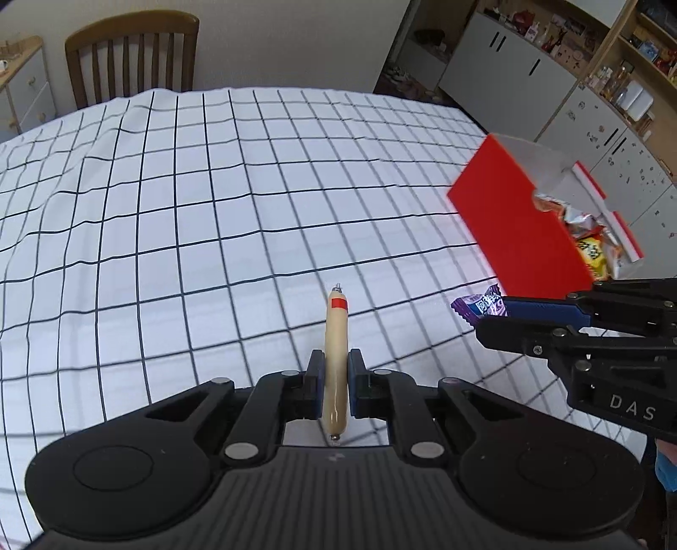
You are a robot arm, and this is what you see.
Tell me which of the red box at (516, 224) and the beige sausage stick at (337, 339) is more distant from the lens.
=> The red box.
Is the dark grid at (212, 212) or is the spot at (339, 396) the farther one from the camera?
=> The dark grid at (212, 212).
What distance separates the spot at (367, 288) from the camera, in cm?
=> 28.4 centimeters.
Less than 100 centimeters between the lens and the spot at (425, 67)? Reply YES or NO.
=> NO.
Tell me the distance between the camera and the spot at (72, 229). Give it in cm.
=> 22.7 centimeters.
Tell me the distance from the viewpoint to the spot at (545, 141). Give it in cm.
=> 158.7 centimeters.
